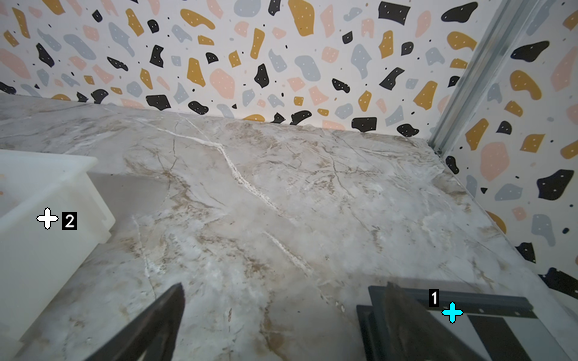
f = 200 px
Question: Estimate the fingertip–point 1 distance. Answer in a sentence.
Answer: The distance separating point 1 from the fingertips is 14.2 cm.

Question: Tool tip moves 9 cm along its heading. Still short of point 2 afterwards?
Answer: no

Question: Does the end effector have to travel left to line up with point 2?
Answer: yes

